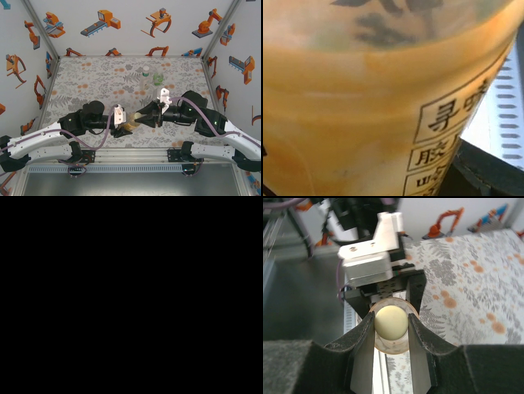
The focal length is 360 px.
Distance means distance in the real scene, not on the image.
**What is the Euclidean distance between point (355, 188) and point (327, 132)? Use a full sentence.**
Measured in 3D, the distance from point (355, 188) to point (327, 132) is 2.0 centimeters.

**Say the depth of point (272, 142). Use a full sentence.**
From the lens, point (272, 142) is about 6.6 centimeters away.

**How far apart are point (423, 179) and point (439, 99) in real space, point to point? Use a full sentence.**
The vector from point (423, 179) to point (439, 99) has a length of 2.7 centimeters.

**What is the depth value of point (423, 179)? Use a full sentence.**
The distance between the lens and point (423, 179) is 8.5 centimeters.

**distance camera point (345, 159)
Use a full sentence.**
Point (345, 159) has a depth from the camera of 6.9 centimeters.

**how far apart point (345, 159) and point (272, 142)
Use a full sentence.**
In the real scene, point (345, 159) and point (272, 142) are separated by 1.4 centimeters, point to point.

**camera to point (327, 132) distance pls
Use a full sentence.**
The depth of point (327, 132) is 6.4 centimeters.

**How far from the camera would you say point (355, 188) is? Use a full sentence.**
The camera is separated from point (355, 188) by 7.8 centimeters.

